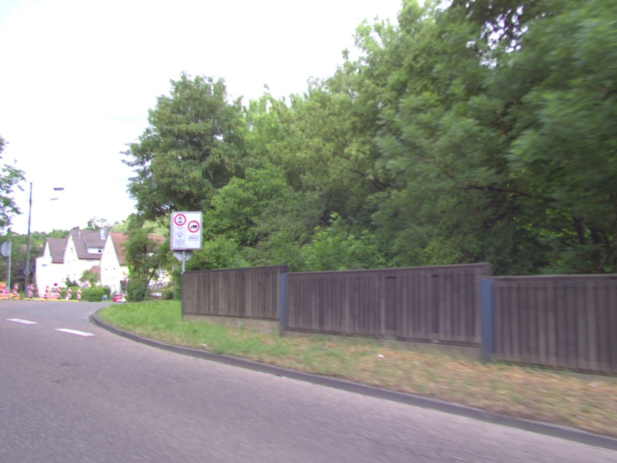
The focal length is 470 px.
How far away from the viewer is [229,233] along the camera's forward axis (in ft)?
90.9

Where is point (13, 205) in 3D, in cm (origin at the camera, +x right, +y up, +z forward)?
(-2105, 179, 3520)

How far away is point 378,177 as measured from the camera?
65.8 feet

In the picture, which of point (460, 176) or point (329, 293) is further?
point (460, 176)

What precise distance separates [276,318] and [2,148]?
36.0 m

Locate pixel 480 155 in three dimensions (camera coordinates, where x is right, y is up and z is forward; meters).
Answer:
(3.83, 1.63, 10.15)

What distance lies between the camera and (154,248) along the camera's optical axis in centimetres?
4727

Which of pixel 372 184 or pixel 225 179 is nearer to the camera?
pixel 372 184

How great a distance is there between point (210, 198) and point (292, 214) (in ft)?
16.7

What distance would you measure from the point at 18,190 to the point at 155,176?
1553 centimetres

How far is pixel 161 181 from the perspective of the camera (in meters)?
29.0

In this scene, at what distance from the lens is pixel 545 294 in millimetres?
4919

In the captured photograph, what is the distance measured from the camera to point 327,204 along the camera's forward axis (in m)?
31.3

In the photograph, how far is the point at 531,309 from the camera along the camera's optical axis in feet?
16.1

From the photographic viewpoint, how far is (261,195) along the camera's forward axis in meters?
28.9

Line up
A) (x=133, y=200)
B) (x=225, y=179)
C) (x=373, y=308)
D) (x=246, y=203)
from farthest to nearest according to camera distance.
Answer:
(x=133, y=200) > (x=225, y=179) > (x=246, y=203) > (x=373, y=308)

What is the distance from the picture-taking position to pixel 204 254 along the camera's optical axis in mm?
23528

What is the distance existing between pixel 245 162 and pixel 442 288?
26.7m

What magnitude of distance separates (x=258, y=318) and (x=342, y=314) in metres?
2.27

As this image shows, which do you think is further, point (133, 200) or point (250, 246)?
point (133, 200)

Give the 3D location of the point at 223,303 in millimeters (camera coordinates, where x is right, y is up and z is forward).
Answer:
(-1751, -1468, 9812)

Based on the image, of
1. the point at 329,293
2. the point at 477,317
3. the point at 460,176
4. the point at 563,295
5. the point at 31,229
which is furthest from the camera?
the point at 31,229

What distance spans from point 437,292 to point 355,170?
620 inches
